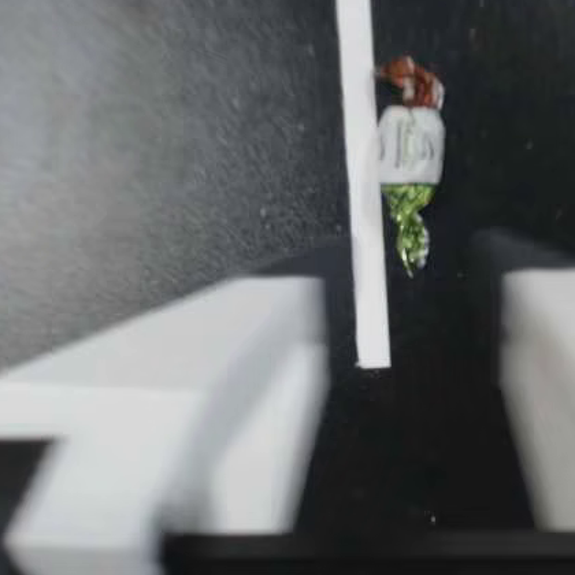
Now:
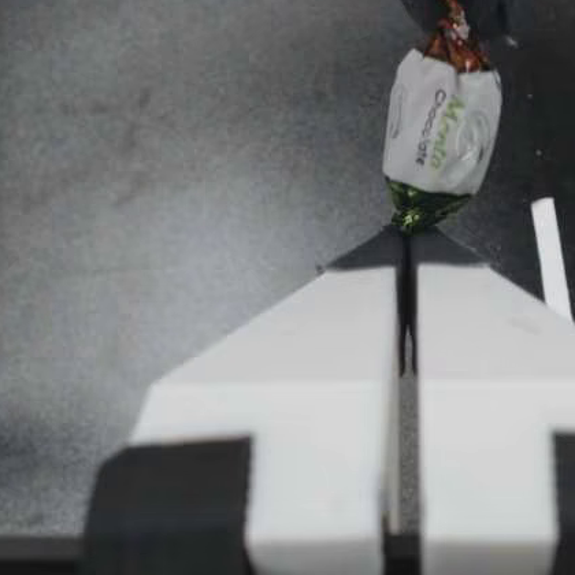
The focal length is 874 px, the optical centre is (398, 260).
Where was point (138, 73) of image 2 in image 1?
out of view
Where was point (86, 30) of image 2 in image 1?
out of view
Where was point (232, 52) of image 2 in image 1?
out of view
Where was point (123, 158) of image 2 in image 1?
out of view
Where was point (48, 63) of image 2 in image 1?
out of view
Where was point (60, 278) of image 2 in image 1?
out of view
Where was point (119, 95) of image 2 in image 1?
out of view
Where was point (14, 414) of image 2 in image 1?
out of view
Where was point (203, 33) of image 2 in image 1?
out of view
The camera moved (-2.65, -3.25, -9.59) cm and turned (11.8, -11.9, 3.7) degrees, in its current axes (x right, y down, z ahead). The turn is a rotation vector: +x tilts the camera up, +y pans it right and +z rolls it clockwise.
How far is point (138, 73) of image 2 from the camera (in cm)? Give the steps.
In image 1: out of view, so can't triangulate
Depth by eye ≈ 42.0 cm
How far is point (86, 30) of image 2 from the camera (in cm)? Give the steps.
In image 1: out of view, so can't triangulate
Depth by eye ≈ 43.3 cm
